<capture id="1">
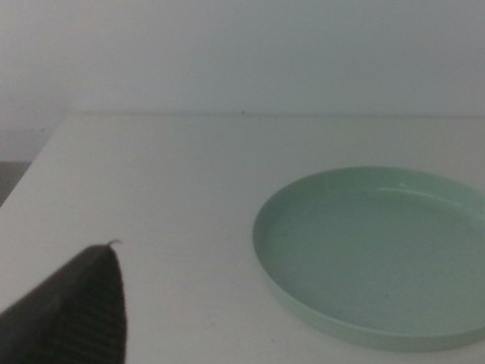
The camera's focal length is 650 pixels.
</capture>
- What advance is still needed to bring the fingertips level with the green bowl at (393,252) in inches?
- 11.0 in.
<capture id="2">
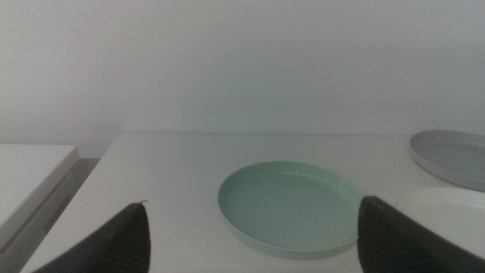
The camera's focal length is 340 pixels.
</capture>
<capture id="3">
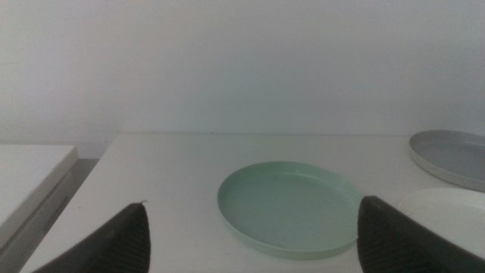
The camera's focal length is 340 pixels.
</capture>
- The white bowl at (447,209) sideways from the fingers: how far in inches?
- Right 10.3 in.
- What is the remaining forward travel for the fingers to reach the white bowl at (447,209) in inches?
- 11.1 in.
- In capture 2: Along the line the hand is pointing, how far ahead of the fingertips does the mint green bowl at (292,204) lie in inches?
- 11.1 in.
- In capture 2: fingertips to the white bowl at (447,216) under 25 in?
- Yep.
